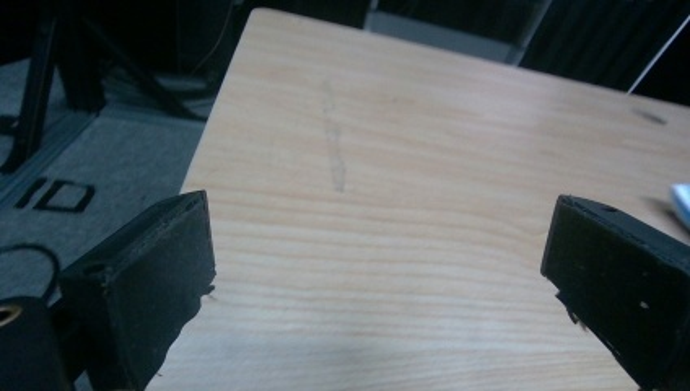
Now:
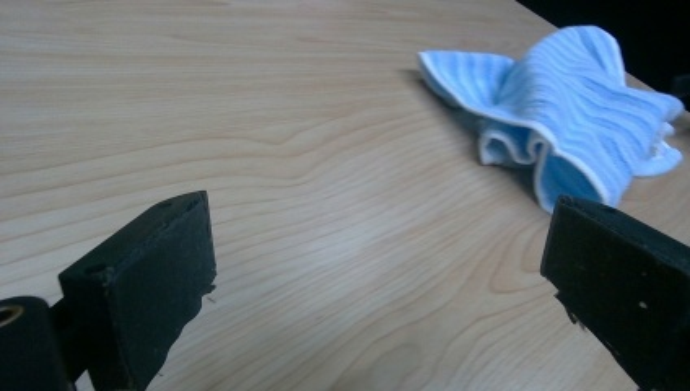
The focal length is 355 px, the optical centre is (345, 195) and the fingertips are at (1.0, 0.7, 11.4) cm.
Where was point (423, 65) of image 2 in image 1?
[678, 198]
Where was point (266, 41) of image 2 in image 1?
[513, 149]
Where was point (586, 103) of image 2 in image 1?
out of view
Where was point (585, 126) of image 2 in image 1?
out of view
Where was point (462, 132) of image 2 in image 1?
out of view
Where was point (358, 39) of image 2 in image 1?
[596, 162]
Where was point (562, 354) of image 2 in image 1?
out of view
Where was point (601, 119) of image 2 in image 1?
out of view
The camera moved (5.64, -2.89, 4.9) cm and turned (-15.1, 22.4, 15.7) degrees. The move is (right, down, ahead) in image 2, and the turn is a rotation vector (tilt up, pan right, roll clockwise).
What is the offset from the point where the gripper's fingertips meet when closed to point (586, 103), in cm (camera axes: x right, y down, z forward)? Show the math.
Match in image 1: out of view, so can't triangulate
Estimated depth ≈ 27.0 cm
Right of the camera ≈ 18.6 cm
Down from the camera ≈ -7.1 cm
From the fingertips = (right, down, depth) - fingertips = (18.6, -7.1, 27.0) - (1.0, 0.7, 11.4) = (17.6, -7.8, 15.6) cm
Would closing now pinch that exact spot? no
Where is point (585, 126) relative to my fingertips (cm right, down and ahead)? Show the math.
Match in image 1: out of view, so can't triangulate
Estimated depth ≈ 24.7 cm
Right of the camera ≈ 16.9 cm
Down from the camera ≈ -4.9 cm
From the fingertips = (right, down, depth) - fingertips = (16.9, -4.9, 24.7) - (1.0, 0.7, 11.4) = (15.9, -5.6, 13.3) cm
Would closing now pinch that exact spot? no
